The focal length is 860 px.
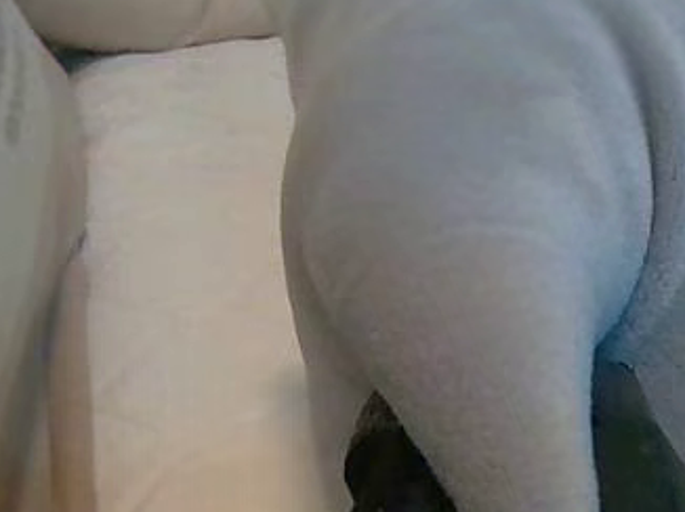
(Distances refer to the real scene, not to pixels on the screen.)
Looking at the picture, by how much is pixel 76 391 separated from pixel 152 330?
2.79 inches

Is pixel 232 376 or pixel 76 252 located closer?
pixel 232 376

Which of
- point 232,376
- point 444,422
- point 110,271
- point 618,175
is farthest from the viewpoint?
point 110,271

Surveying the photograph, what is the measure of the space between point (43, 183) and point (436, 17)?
52.4cm

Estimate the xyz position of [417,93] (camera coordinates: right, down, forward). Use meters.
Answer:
(0.008, -0.017, 0.094)

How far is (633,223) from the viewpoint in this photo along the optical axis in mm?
86

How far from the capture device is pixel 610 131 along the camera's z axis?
0.090 meters

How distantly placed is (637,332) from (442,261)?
0.039 metres

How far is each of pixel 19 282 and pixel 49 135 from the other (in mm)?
220

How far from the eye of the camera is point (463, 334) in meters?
0.067

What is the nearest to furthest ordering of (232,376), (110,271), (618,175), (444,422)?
(444,422), (618,175), (232,376), (110,271)

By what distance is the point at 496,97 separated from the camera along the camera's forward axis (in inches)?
3.55

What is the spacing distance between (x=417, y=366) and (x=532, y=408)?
0.011 m

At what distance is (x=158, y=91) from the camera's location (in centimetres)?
94.2

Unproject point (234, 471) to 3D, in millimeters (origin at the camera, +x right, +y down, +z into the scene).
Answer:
(-54, 110, 436)

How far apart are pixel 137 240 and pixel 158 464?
25.5 cm

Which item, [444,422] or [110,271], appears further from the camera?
[110,271]

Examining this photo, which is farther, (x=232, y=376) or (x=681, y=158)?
(x=232, y=376)

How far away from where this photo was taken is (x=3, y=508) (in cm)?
36.7

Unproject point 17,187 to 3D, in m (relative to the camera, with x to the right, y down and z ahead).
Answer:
(-0.189, -0.038, 0.533)

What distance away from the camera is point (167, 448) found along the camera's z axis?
1.505 feet

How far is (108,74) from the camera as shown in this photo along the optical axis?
1.003m

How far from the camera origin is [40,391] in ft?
1.524
